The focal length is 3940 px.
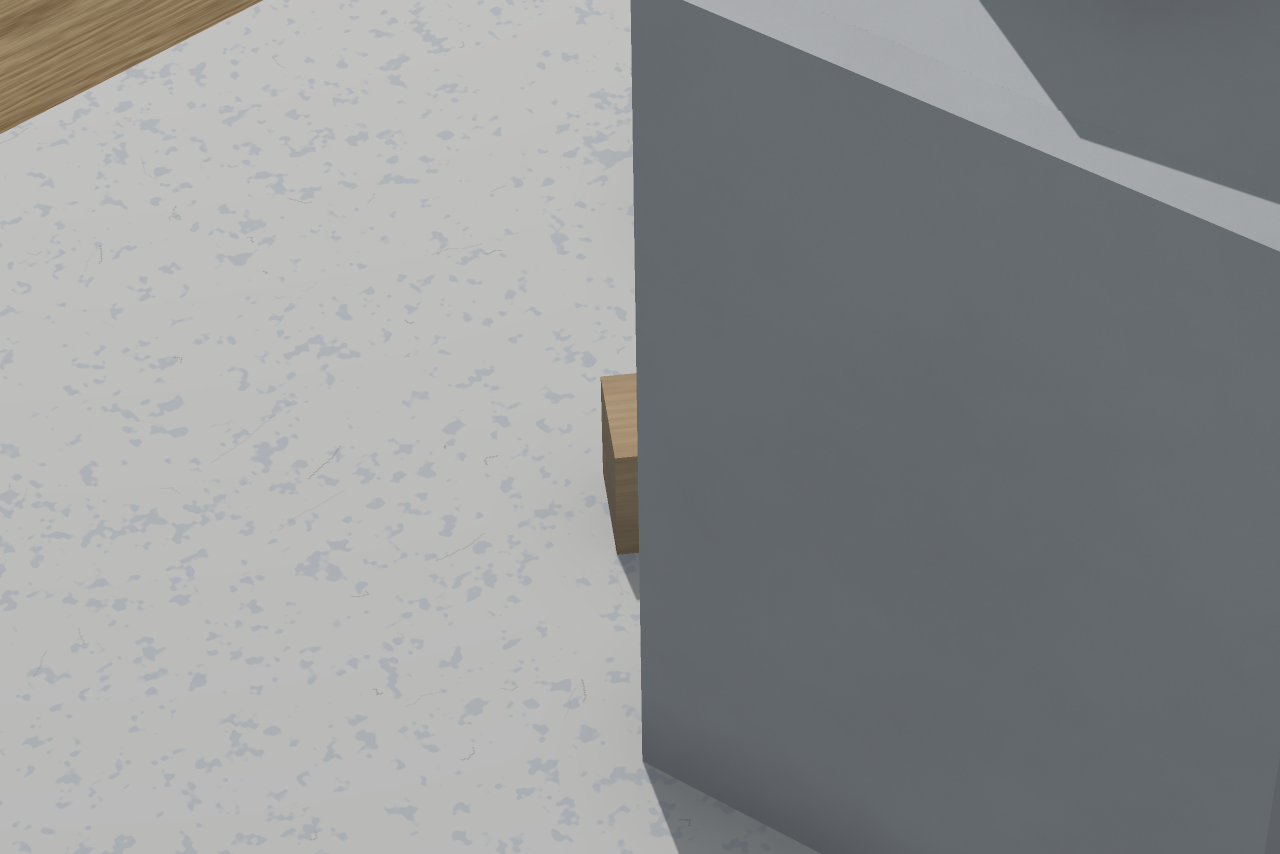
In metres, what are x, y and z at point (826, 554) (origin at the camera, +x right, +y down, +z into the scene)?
(0.053, 0.036, 1.123)

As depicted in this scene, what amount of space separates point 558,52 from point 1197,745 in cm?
50.8

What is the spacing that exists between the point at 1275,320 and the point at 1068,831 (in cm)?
22.8

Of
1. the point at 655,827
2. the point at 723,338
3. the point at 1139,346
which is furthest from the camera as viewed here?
the point at 655,827

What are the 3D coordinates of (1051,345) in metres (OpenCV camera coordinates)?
(0.106, -0.021, 1.014)

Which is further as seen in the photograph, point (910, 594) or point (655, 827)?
point (655, 827)

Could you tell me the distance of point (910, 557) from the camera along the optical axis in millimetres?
1101

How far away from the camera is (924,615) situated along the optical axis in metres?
1.114

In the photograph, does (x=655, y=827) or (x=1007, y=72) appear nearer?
(x=1007, y=72)

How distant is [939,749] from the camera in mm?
1148

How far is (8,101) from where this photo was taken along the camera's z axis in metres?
2.698

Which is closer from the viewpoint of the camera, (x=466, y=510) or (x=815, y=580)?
(x=815, y=580)

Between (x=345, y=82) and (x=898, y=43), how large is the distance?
51.0 cm

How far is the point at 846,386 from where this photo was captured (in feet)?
3.517

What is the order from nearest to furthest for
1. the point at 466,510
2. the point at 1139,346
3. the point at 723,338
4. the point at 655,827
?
1. the point at 1139,346
2. the point at 723,338
3. the point at 655,827
4. the point at 466,510

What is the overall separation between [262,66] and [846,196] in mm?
509

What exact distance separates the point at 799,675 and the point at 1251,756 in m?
0.155

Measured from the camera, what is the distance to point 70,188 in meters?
1.440

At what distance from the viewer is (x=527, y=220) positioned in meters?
1.425

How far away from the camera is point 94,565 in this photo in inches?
51.43

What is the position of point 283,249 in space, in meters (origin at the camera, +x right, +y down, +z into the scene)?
(-0.128, -0.064, 1.415)

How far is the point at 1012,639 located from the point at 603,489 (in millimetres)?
262

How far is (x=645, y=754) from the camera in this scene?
1241 millimetres
